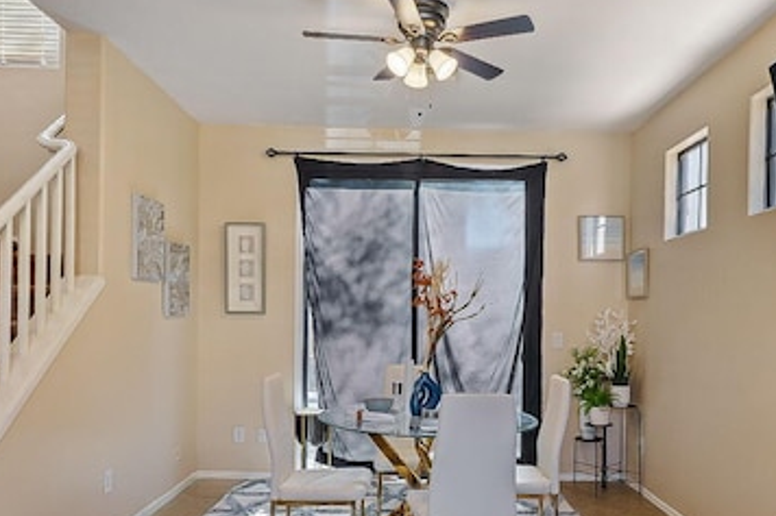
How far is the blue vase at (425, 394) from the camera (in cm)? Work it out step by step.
Edge pixels: (430, 372), (418, 416)
Physical size ≈ 23.1 cm
Apparent size = √((430 − 418)² + (416 − 372)²) = 46 px
Focal length ≈ 620 px
Depth = focal length × physical size / apparent size = 620 × 23.1 / 46 = 311.3 cm
